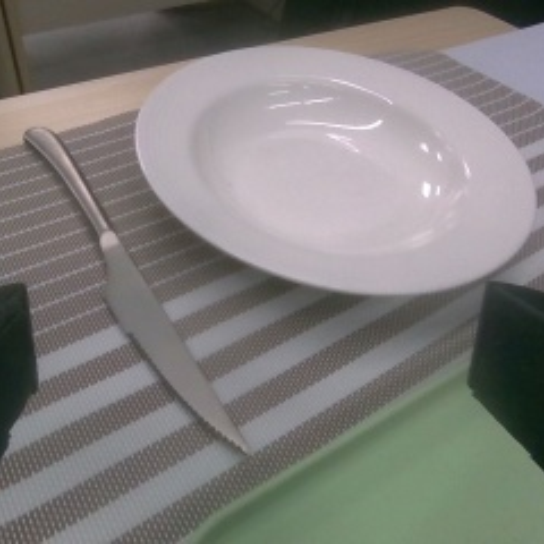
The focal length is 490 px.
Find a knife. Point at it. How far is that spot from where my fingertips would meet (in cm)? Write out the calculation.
Where the fingertips would meet: at (246, 304), depth ≈ 11.4 cm
Knife: at (137, 307), depth ≈ 22.5 cm
Ahead = object depth - fingertip depth = 22.5 - 11.4 = 11.1 cm
Right of the fingertips ≈ -4.0 cm
Down from the fingertips ≈ 0.8 cm
Total distance = √(ahead² + right² + down²) = √(11.1² + (-4.0)² + 0.8²) = 11.8 cm
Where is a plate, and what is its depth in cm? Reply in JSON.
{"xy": [336, 164], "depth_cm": 30.0}
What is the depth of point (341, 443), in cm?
18.0
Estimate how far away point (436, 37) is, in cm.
45.8
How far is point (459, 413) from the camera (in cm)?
19.9
